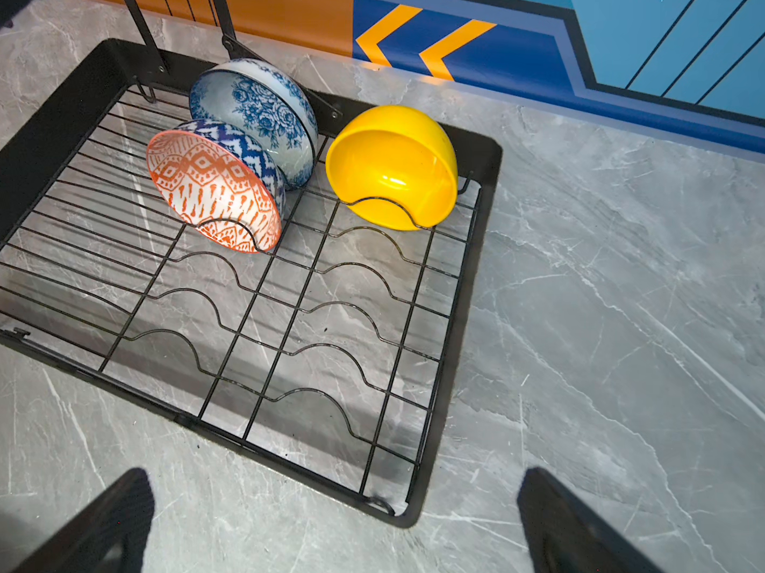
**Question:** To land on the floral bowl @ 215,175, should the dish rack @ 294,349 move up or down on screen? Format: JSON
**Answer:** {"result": "up"}

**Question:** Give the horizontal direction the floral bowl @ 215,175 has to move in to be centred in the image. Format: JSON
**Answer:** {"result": "right"}

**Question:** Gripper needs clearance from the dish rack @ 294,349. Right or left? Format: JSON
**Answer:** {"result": "right"}

